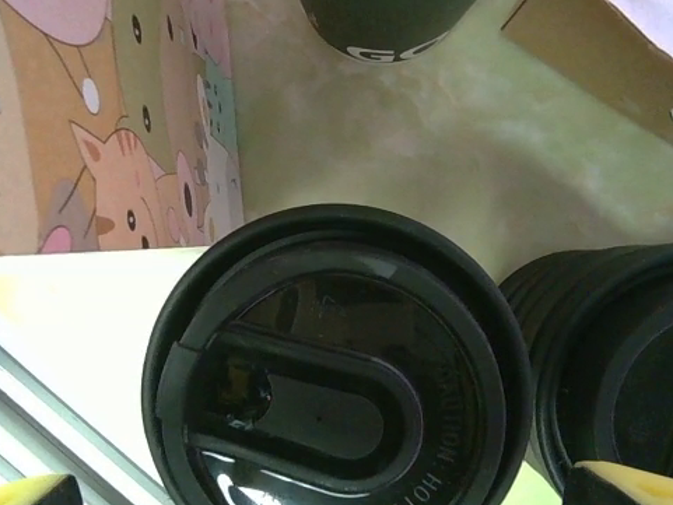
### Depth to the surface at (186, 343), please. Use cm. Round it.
Approximately 11 cm

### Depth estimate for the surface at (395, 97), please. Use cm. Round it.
Approximately 23 cm

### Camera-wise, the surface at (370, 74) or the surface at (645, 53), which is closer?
The surface at (645, 53)

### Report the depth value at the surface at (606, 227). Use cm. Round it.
Approximately 23 cm

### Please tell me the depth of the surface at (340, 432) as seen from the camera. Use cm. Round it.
Approximately 11 cm

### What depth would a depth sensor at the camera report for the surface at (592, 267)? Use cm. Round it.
Approximately 16 cm

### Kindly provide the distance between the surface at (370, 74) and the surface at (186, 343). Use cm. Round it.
Approximately 16 cm

